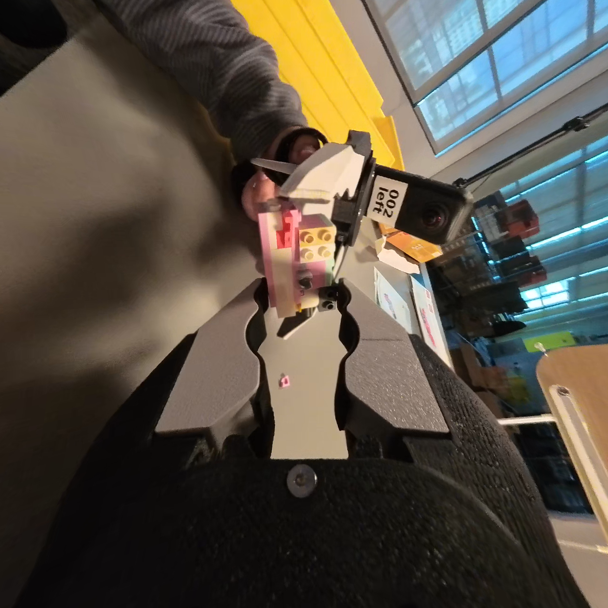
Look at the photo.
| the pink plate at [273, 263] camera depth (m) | 0.116 |
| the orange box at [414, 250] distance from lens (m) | 0.613 |
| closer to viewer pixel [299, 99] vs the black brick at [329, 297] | black brick at [329, 297] |
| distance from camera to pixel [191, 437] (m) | 0.062 |
